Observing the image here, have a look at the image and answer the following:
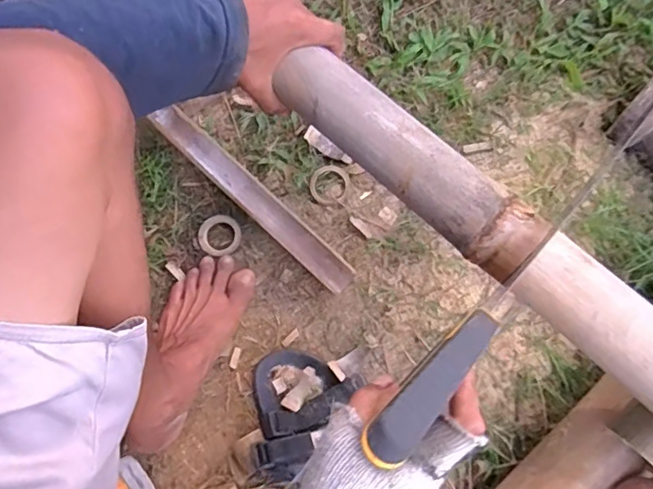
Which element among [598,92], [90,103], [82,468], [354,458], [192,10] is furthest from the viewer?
[598,92]

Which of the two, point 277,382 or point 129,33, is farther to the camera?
point 277,382

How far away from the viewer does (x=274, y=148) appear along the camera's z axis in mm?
743

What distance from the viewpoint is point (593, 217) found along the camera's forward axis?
0.689m

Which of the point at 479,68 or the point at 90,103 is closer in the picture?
the point at 90,103

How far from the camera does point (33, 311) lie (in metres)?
0.348

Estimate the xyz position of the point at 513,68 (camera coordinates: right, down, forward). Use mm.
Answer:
(254, -241, 769)

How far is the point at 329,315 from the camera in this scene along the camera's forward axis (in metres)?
0.702

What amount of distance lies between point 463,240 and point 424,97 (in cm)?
34.2

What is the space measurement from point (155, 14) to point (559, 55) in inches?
22.52

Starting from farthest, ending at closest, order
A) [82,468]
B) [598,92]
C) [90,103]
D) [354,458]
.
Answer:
[598,92], [82,468], [354,458], [90,103]

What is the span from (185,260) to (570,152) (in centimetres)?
51.5

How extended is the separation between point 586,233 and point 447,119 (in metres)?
0.227

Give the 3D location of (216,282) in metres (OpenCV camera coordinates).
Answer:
(-0.140, 0.049, 0.685)

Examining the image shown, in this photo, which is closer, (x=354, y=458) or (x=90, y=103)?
(x=90, y=103)

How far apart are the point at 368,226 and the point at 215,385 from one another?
280mm

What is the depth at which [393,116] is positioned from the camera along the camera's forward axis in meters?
0.497

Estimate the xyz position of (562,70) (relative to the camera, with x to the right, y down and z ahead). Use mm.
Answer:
(317, -235, 766)

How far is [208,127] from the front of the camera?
781mm

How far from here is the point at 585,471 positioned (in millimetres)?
548

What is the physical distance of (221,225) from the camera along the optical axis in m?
0.719

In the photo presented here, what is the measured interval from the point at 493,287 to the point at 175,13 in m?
0.469

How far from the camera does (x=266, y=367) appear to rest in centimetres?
67.2
